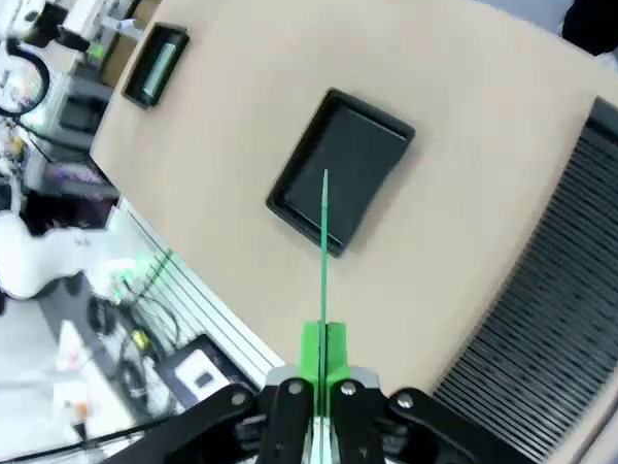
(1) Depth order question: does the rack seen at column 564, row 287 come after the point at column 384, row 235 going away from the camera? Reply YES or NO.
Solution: NO
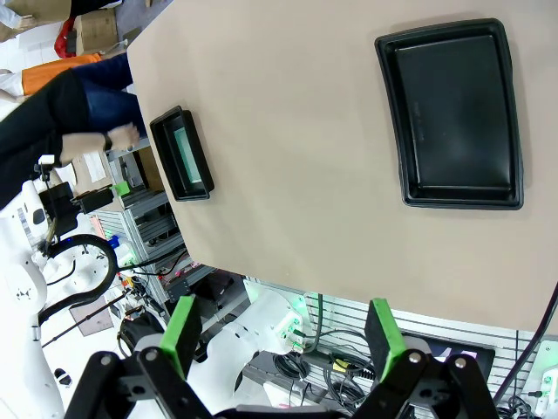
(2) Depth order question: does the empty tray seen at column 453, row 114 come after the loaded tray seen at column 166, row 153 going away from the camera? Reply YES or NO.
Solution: NO
